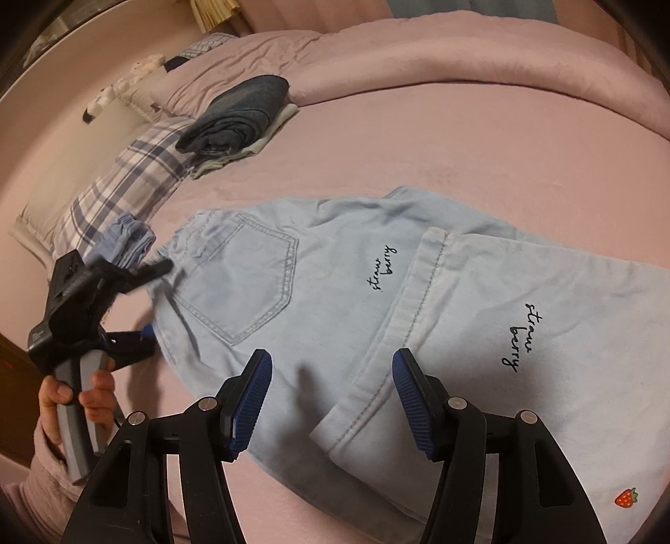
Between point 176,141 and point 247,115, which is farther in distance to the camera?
point 176,141

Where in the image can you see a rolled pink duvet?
(461, 50)

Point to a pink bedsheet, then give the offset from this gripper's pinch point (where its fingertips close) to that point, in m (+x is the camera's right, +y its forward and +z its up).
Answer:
[419, 138], offset (0.099, 0.127, 0.205)

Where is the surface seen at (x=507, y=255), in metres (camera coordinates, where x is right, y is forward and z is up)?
(0.104, 0.129, 0.017)

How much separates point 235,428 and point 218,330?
0.14m

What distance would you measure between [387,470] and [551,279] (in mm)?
137

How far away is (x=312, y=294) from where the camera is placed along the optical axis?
0.593 feet

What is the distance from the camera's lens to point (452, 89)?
0.995ft

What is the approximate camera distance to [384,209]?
184 millimetres

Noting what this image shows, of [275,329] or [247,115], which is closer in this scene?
[275,329]

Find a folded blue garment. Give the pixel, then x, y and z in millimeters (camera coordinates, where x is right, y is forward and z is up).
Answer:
(126, 243), at (-437, 413, 85)

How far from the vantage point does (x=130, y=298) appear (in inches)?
13.87

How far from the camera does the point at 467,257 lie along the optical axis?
0.455 ft

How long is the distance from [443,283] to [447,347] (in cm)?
3.7

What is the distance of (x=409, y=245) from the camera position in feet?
0.54

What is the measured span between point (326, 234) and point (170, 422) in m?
0.17

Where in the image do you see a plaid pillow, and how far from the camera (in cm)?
(126, 184), 49.7 cm

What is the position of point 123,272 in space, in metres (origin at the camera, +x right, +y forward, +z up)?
(-0.175, 0.163, 0.009)

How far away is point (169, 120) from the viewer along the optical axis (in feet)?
1.98

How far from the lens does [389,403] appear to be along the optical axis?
118mm

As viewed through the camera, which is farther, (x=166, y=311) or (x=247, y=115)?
(x=247, y=115)
